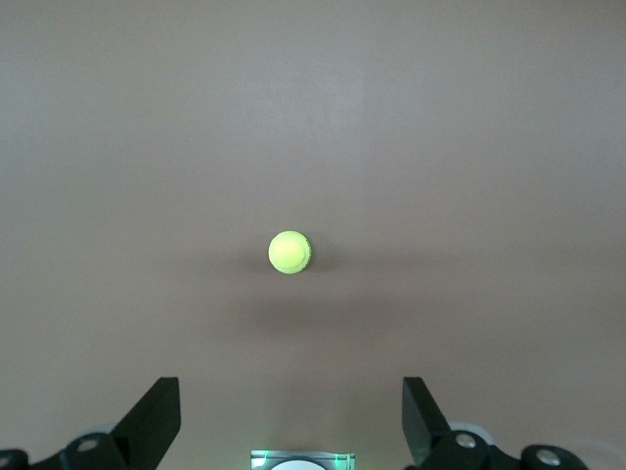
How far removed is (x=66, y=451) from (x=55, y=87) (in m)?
0.652

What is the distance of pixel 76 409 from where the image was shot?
68.0 cm

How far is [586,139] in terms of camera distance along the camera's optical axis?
57.9 centimetres

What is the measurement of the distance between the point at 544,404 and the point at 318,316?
0.429 meters

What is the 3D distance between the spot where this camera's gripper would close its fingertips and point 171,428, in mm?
50

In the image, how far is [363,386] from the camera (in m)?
0.661

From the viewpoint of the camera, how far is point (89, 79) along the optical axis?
0.575 m

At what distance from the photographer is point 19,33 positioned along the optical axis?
0.564 metres

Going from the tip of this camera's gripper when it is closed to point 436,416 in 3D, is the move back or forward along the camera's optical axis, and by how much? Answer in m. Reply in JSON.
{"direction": "back", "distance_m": 0.046}

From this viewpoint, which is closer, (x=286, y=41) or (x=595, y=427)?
(x=286, y=41)

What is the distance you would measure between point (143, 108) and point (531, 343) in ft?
2.432

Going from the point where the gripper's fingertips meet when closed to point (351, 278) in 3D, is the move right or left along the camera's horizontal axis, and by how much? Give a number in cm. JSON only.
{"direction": "right", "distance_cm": 6.9}

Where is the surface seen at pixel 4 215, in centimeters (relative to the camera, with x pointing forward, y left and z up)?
(61.7, 51.1, 3.8)

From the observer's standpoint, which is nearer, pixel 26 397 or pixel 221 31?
pixel 221 31

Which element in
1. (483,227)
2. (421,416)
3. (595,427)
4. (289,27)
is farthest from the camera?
(595,427)

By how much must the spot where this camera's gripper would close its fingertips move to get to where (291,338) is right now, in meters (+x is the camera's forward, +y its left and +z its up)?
(0.483, 0.031, -0.107)

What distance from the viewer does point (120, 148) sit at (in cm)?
59.4

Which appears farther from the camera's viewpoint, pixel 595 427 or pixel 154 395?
pixel 595 427

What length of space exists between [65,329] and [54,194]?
0.766ft

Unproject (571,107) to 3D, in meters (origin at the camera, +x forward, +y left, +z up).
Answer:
(0.571, -0.389, 0.201)

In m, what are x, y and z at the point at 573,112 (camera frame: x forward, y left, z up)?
(0.572, -0.393, 0.194)

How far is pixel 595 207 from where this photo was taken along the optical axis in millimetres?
597

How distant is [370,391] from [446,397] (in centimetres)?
13.4

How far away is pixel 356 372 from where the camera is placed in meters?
0.656

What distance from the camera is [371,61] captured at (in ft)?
1.849

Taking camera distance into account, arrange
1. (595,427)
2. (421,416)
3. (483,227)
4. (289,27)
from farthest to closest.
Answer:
1. (595,427)
2. (483,227)
3. (289,27)
4. (421,416)

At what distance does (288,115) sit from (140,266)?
347 millimetres
